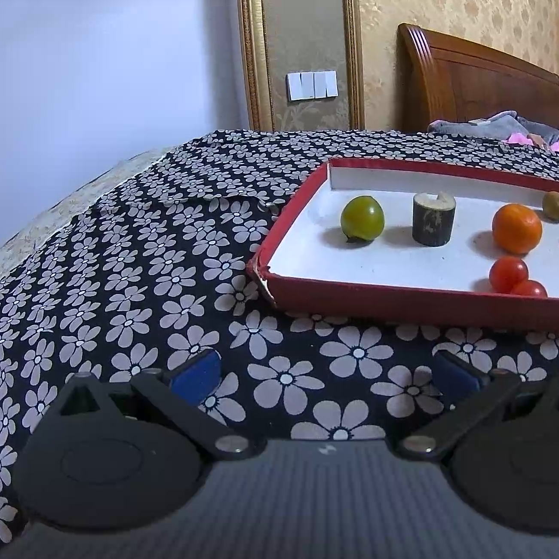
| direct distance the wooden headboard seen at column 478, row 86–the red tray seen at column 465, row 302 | 1.475 metres |
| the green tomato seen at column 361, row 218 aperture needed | 0.034 metres |
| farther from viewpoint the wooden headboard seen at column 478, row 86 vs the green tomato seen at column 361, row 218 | The wooden headboard |
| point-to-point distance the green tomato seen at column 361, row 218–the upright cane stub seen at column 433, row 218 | 0.055 metres |
